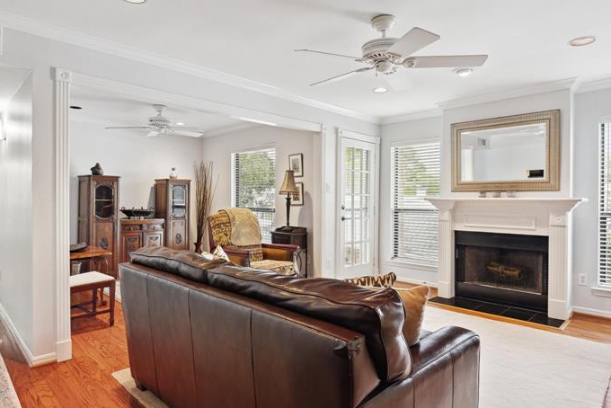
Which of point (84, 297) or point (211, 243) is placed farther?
point (211, 243)

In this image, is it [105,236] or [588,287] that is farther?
[105,236]

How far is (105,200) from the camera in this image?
5.97 metres

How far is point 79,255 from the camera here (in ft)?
13.6

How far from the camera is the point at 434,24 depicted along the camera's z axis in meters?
2.87

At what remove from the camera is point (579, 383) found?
8.92 ft

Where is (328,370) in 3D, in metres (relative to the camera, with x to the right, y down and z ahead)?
(0.07, 0.51, 1.21)

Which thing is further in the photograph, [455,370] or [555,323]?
[555,323]

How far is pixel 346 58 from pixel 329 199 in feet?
6.91

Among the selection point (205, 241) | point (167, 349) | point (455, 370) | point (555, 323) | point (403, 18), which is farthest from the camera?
point (205, 241)

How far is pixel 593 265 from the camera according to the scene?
4.28 meters

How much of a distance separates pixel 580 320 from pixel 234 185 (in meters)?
5.35

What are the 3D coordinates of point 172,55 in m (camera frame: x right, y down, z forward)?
(-1.16, -1.29, 3.48)

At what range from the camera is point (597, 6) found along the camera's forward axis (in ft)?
8.47

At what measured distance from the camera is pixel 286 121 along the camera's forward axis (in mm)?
4736

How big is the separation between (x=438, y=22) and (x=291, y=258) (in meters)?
2.99

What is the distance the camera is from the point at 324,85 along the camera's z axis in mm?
4348

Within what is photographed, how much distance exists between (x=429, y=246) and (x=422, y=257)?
21 centimetres

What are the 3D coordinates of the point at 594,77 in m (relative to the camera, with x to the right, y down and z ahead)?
(2.92, -1.28, 4.05)

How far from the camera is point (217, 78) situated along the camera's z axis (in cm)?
397

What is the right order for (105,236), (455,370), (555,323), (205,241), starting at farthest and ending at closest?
(205,241) > (105,236) > (555,323) > (455,370)

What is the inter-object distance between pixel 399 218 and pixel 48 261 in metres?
4.57

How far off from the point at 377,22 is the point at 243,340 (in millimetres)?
2262
